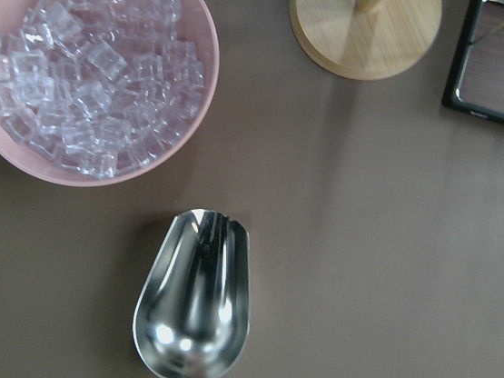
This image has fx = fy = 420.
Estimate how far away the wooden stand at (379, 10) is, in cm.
41.7
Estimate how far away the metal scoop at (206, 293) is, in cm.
36.6
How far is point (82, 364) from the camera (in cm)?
39.0
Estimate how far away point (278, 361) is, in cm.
38.8
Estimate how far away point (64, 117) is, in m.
0.354
